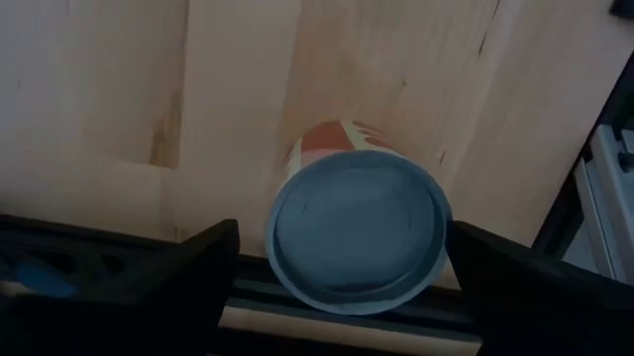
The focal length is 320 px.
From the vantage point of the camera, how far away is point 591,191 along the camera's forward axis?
15.7cm

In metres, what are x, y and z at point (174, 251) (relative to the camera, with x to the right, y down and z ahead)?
(-0.035, 0.017, 0.077)

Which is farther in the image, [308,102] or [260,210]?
[260,210]

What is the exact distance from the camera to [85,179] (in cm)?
16.9

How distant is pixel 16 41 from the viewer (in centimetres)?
14.4

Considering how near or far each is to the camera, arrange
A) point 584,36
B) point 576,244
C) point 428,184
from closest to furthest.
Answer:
point 428,184 → point 584,36 → point 576,244

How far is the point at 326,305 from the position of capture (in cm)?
12.2

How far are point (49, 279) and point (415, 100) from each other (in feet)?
0.652

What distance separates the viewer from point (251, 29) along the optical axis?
0.477 ft

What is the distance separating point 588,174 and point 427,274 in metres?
0.112

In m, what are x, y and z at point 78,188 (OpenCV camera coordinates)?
(-0.130, 0.004, 0.171)

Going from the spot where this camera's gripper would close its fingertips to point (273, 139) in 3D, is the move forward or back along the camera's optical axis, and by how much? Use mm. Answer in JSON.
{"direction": "forward", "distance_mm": 56}

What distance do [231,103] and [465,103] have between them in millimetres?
117

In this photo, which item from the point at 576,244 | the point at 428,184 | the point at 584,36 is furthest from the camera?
the point at 576,244

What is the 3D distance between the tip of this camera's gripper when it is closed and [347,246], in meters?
0.018

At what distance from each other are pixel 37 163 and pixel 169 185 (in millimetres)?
68

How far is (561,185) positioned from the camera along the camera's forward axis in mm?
180

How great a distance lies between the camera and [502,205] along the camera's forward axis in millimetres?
184

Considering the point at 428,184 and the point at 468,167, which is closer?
the point at 428,184

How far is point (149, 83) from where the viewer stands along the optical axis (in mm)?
153

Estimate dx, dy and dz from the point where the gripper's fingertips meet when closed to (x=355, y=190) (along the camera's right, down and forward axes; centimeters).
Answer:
(0.3, -1.6, 0.9)

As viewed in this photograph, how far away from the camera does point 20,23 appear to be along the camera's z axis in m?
0.141

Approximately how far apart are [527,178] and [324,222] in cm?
12.9

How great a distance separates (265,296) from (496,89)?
16.7 cm

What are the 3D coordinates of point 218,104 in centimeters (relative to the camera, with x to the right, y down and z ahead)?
(-4.9, -3.8, 15.7)

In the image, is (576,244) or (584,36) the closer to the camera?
(584,36)

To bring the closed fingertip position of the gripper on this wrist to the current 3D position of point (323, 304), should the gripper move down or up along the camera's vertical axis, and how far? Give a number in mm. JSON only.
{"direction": "down", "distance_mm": 28}
